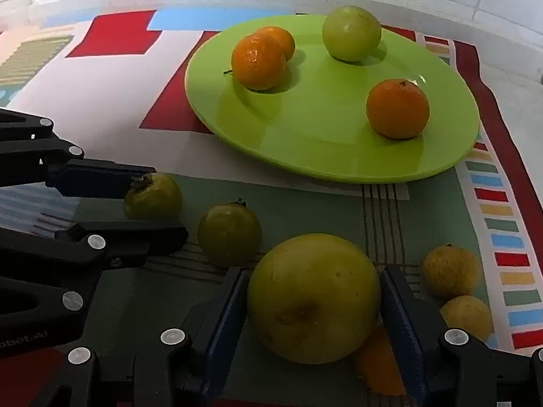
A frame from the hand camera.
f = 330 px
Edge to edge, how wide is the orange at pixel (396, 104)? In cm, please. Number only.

4.0

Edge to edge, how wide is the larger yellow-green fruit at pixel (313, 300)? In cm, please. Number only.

4.3

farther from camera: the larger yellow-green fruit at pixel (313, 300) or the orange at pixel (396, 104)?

orange

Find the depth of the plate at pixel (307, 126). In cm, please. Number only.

21.0

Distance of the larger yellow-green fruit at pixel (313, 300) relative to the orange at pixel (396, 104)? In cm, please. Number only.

13.9

